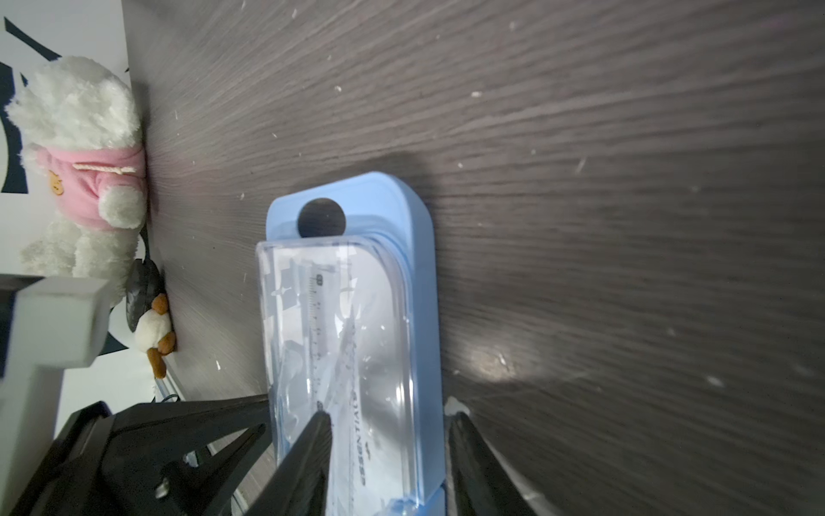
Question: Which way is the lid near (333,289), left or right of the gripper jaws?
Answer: From what I can see, left.

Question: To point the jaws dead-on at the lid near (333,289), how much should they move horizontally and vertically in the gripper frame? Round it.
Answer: The gripper should go 0.03 metres to the left and 0.03 metres up.

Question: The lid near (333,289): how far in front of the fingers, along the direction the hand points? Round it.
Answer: 0.03 metres along the approach axis.

